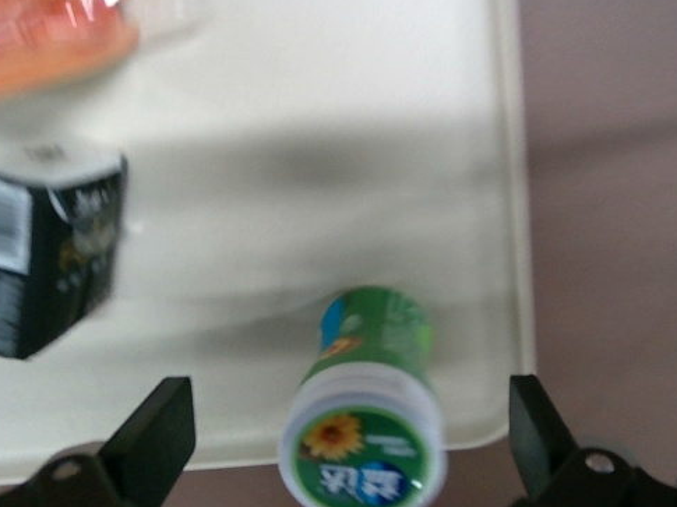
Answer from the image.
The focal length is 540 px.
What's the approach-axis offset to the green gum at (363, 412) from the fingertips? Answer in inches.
0.4 inches
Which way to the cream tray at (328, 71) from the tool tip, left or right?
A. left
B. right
A. left
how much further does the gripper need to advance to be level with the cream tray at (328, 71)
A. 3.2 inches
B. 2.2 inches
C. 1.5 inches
A. 3.2 inches
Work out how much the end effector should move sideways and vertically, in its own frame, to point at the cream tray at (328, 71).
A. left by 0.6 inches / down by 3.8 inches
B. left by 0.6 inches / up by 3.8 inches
B. left by 0.6 inches / up by 3.8 inches
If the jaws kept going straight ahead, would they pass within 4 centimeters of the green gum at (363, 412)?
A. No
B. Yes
B. Yes
